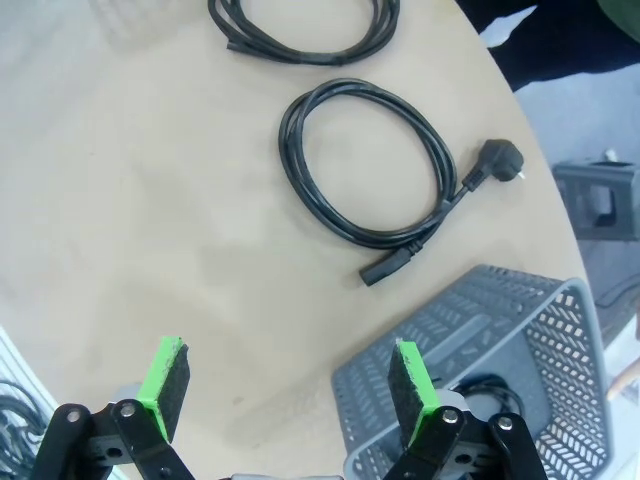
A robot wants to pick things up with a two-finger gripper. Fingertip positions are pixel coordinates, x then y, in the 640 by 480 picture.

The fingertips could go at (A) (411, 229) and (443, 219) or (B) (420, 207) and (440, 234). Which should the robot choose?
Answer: B

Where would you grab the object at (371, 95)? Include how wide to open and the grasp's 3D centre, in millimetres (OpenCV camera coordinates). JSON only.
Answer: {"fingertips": [[416, 179], [456, 237]], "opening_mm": 68, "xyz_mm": [107, -35, 321]}

